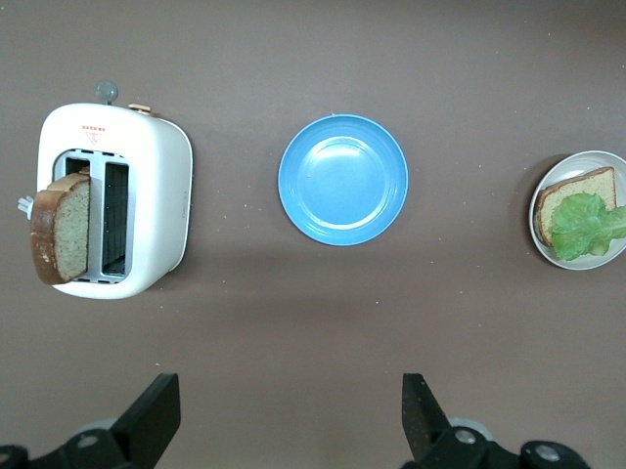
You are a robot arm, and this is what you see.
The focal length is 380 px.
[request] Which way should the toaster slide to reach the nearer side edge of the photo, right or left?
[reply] Left
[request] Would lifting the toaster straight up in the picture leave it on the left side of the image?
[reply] Yes
